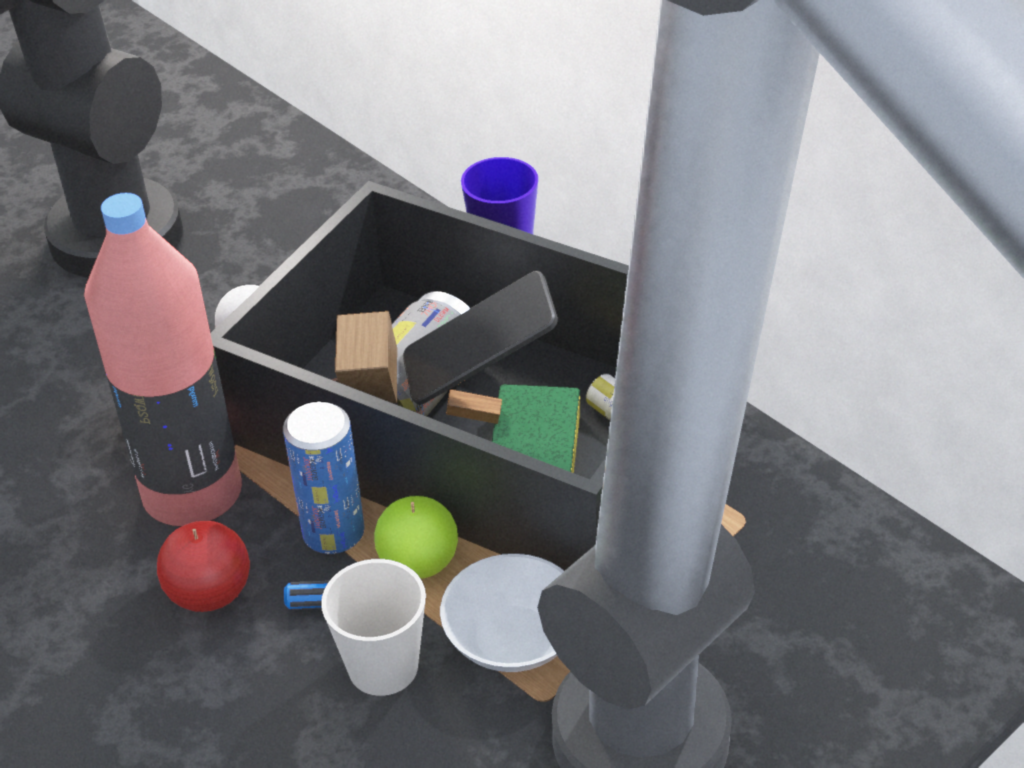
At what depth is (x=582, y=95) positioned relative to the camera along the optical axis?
187.5 cm

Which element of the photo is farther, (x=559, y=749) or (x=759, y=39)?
(x=559, y=749)

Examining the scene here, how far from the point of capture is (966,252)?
5.057ft

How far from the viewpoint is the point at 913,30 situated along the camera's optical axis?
65.6cm

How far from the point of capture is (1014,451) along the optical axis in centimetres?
162.7

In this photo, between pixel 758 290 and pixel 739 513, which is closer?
pixel 758 290

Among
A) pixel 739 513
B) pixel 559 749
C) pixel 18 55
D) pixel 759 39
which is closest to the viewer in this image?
pixel 759 39

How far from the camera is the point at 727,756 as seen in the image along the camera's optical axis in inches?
46.70

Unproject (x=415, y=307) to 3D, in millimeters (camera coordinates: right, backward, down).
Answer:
(-88, -1455, -70)

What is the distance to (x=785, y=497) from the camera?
1378 millimetres

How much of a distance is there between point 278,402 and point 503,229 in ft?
0.881

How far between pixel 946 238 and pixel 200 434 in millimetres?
744

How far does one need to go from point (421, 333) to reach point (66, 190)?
0.429m

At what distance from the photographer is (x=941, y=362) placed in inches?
64.67

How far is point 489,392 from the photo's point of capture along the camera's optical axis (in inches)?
58.20

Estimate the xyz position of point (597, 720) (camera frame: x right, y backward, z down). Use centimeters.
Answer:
(6.2, -115.3, 24.4)

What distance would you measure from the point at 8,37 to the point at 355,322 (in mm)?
877

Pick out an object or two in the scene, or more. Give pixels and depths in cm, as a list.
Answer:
- can (324, 477): 127.6 cm
- bowl (500, 612): 128.9 cm
